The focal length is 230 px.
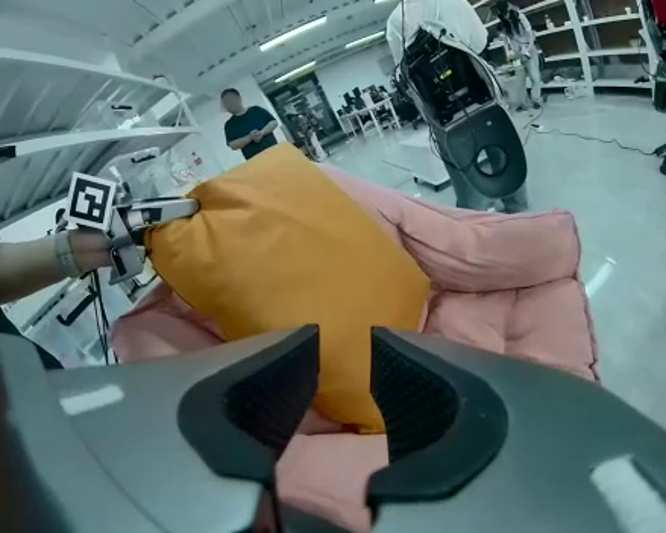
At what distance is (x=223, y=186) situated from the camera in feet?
1.07

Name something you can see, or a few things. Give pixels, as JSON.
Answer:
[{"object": "cushion", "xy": [287, 245]}]

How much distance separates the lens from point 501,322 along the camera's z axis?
444mm

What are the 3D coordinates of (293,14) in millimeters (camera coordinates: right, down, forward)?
(-745, -4034, 2333)

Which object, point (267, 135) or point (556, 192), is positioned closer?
point (556, 192)

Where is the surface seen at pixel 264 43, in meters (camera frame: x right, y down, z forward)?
(-1.147, -3.361, 2.435)

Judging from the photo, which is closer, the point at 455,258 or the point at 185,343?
the point at 185,343

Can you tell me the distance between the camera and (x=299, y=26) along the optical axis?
2.33 m

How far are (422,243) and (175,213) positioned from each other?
49.8cm

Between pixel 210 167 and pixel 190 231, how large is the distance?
1958 millimetres

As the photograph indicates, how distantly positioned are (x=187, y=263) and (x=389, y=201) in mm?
449

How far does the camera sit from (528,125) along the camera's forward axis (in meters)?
1.75

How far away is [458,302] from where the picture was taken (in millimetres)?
515

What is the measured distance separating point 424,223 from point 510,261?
215mm

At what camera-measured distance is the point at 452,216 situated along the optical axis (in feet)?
1.65

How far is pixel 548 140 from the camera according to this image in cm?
141.4

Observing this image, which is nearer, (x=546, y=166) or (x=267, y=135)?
(x=546, y=166)

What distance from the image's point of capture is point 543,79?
6.446ft
